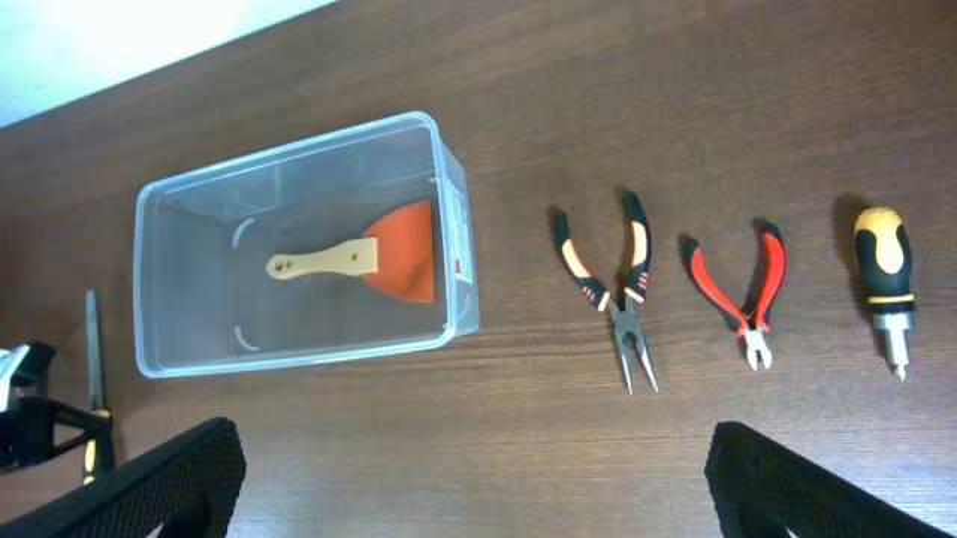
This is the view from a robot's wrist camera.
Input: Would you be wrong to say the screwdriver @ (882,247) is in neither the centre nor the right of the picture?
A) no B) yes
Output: B
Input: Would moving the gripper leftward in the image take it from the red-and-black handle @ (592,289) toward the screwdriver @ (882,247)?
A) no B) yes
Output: A
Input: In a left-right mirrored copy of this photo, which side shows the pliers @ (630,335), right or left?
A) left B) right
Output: A
